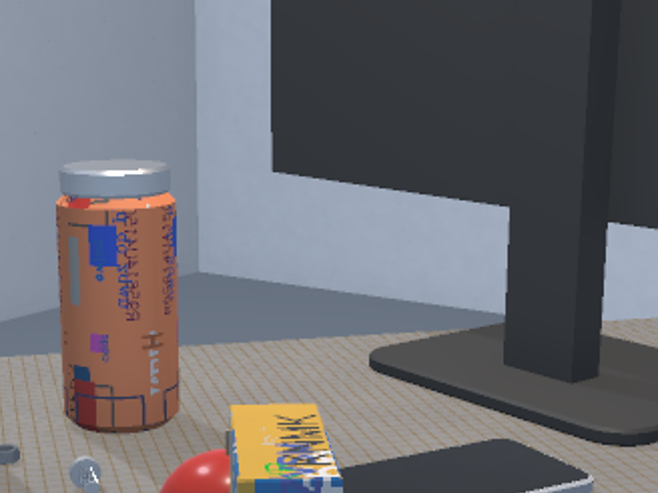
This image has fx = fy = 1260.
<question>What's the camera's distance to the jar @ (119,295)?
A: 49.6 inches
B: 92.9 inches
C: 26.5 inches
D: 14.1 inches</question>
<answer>C: 26.5 inches</answer>
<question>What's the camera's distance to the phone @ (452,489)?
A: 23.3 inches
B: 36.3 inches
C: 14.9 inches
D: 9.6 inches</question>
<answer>A: 23.3 inches</answer>
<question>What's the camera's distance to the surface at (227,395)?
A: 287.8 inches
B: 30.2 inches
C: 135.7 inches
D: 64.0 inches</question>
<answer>B: 30.2 inches</answer>
